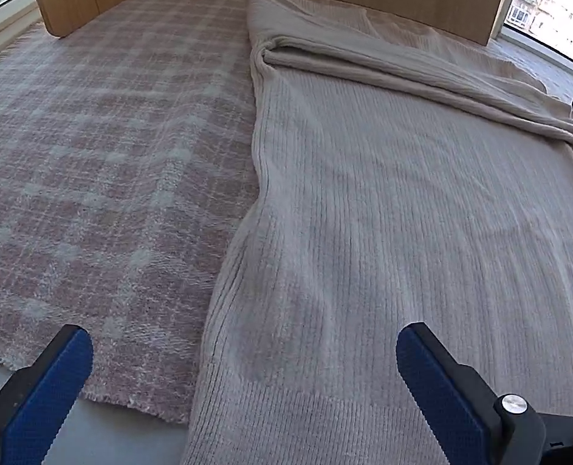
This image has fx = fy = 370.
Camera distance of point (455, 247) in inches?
~8.6 inches.
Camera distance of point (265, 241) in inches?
~7.8 inches.
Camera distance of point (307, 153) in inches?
~9.7 inches.
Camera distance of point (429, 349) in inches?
~3.6 inches.
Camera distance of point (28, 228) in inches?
~7.1 inches.
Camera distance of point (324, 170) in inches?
~9.4 inches.
